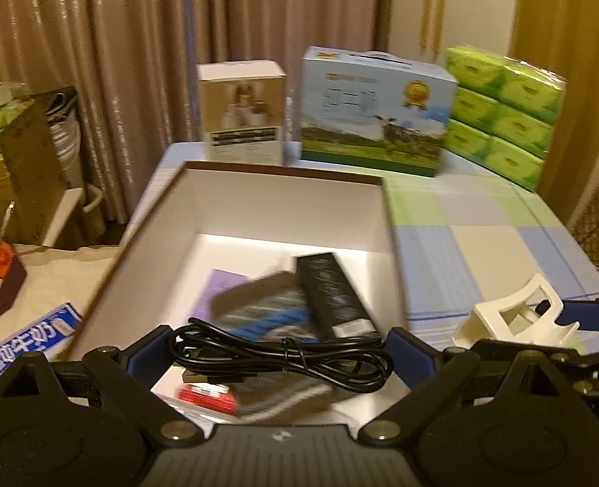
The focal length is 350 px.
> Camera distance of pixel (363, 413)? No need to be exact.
30 centimeters
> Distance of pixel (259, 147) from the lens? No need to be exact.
57 centimeters
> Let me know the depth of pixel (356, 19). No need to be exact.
123 centimeters
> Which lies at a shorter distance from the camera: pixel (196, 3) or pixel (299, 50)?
Pixel (196, 3)
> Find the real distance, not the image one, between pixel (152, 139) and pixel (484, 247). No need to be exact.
149 centimeters
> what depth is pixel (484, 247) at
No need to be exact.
49 centimeters
